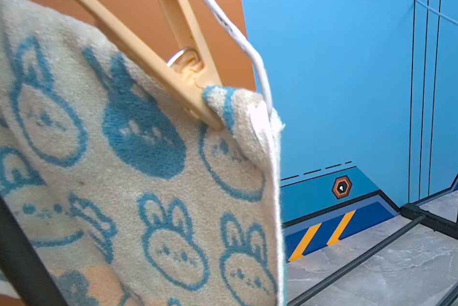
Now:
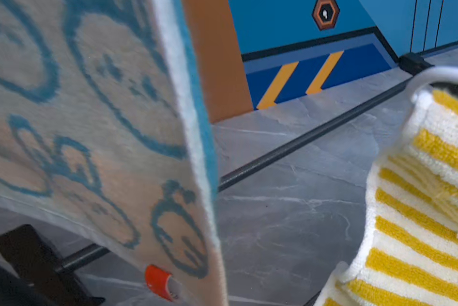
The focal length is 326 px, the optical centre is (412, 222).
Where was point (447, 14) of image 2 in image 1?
[435, 172]
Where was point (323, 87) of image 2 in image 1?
[340, 238]
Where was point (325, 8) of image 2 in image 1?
[341, 185]
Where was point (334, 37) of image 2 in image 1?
[348, 202]
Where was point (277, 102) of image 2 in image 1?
[304, 254]
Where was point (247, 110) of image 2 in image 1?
hidden
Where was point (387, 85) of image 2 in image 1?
[391, 230]
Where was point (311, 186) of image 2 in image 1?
out of view
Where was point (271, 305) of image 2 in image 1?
out of view
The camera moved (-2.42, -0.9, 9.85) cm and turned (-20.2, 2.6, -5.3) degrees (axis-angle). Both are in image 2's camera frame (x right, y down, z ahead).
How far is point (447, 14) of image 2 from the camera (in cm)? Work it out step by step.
Same point in image 1: (435, 172)
Lens distortion: small, but non-square pixels can throw off triangulation
Depth ≈ 66.3 cm
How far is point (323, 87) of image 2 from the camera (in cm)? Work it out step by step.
Same point in image 1: (340, 238)
Lens distortion: small, but non-square pixels can throw off triangulation
Depth ≈ 55.4 cm
